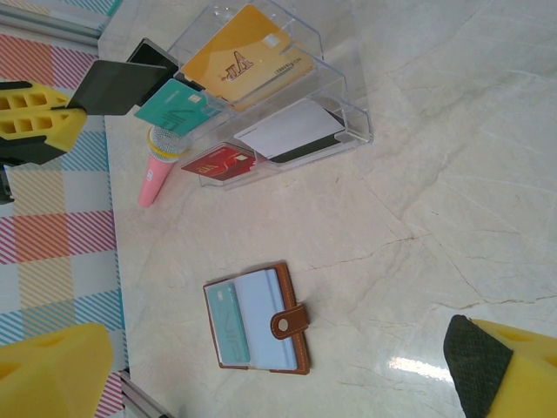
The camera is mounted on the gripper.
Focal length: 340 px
Query: is the claw on the right of the teal credit card at pixel (x=177, y=109)? Return a boolean.
Result: true
Query: In the picture, would the teal credit card at pixel (x=177, y=109) be moved right or left to get to the brown card holder at pixel (x=289, y=322)?
Result: right
Query: What lateral direction should the gripper take to retreat from the pocketed card at pixel (x=242, y=58)?
Result: right
Query: Which vertical direction in the image is the pocketed card at pixel (x=242, y=58) from the brown card holder at pixel (x=289, y=322)? Answer up or down.
Result: up
Query: Moving the brown card holder at pixel (x=289, y=322) toward the teal credit card at pixel (x=177, y=109): up or down, as seen in the picture?
Result: up
